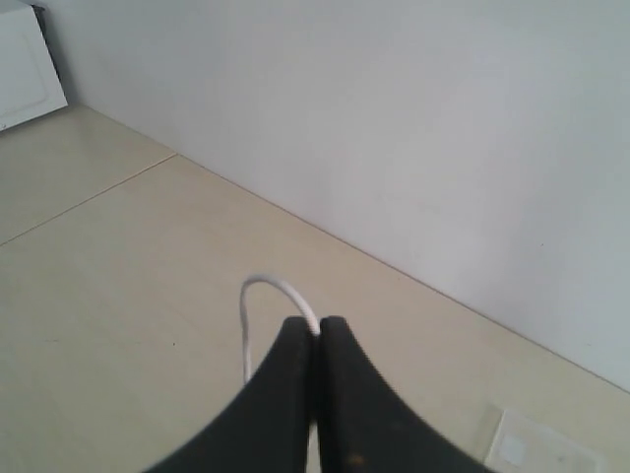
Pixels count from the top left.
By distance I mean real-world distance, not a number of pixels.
Between the spot at pixel x=354, y=270 and the spot at pixel x=29, y=52, what's the distance?
Answer:
95.6 centimetres.
Going by depth from the camera, is the spot at pixel x=485, y=286 the nearer one relative to the spot at pixel x=354, y=270?
Answer:
Yes.
Camera-to-spot at pixel x=226, y=425 range?
Answer:
7.2 centimetres.
the depth at the spot at pixel x=226, y=186?
Answer:
100.6 centimetres.
Is it the spot at pixel x=29, y=52 or the spot at pixel x=380, y=121 that's closer to the camera?
Answer:
The spot at pixel x=380, y=121.
Range to the spot at pixel x=185, y=316?
Answer:
74.5 centimetres.
Report the point-to-point distance between the spot at pixel x=226, y=186 and the spot at pixel x=226, y=425.
Answer:
95.4 centimetres.
Tell me how far it is between the spot at pixel x=485, y=286 and the spot at pixel x=380, y=121.
Answer:
27.9 centimetres.
